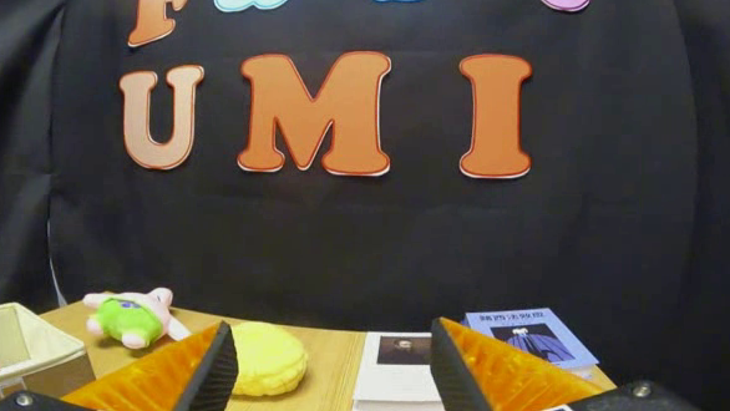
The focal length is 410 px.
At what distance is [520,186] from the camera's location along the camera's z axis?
0.86m

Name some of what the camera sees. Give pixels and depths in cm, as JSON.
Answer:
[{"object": "white book", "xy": [398, 373], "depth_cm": 57.2}, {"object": "blue book", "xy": [530, 338], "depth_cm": 55.0}]

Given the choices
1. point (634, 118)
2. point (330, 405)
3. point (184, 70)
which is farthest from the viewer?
point (184, 70)

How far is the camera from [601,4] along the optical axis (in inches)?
30.99

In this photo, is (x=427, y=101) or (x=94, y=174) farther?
(x=94, y=174)

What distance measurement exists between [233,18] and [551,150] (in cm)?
89.4

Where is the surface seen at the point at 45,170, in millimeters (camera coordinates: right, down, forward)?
(-1033, -99, 1031)

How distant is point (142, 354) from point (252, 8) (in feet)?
3.21

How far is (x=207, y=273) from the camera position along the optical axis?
3.252 feet

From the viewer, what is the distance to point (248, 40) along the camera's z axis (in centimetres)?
94.5

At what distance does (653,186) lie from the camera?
79.9cm

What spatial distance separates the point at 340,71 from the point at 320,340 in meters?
0.68

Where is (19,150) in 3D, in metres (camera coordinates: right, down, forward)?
(-1.064, -0.159, 0.921)

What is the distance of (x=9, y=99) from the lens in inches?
34.13

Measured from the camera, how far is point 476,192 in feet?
2.87

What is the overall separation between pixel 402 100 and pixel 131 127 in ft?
2.52

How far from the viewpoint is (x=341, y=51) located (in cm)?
90.4

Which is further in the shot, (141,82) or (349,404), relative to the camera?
(141,82)
